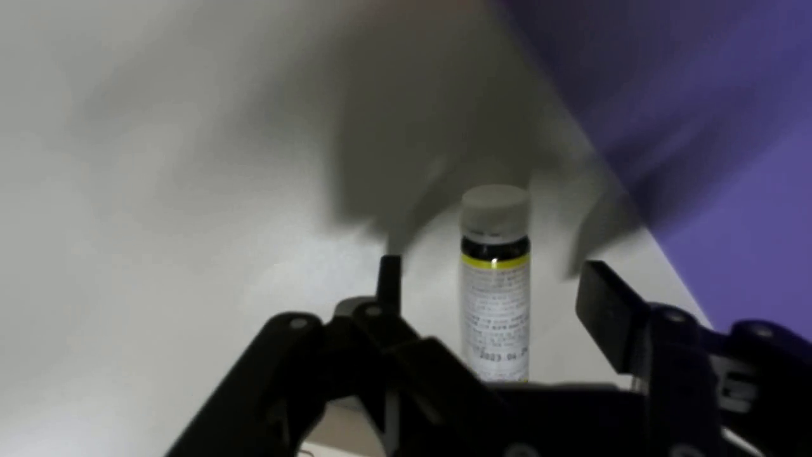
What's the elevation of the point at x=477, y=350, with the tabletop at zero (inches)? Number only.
0.7
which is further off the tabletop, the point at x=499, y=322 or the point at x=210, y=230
point at x=499, y=322
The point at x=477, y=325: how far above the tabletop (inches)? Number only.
0.8
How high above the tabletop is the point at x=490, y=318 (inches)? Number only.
0.9
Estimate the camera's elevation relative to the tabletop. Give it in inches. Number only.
6.2
